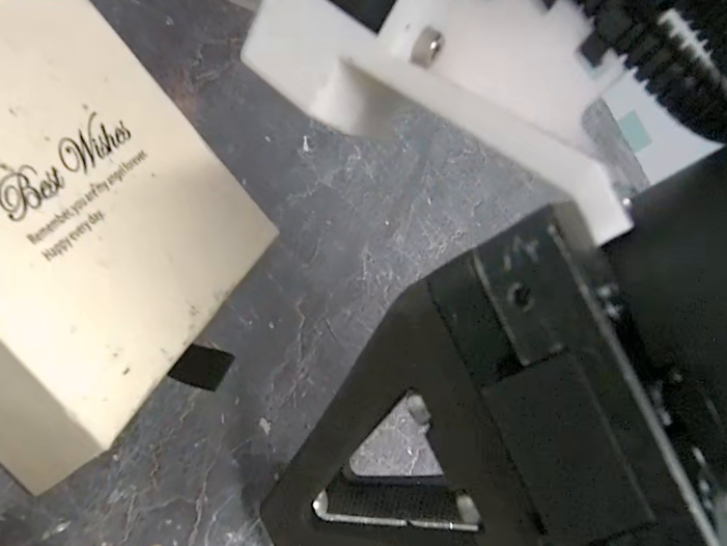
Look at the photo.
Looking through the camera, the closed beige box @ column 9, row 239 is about 12.5 cm away.
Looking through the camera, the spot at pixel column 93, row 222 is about 14.1 cm away.
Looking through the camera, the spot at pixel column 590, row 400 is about 10.6 cm away.
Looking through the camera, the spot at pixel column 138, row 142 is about 16.0 cm away.
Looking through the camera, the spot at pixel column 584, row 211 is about 13.2 cm away.
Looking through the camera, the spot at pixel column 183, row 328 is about 14.5 cm away.
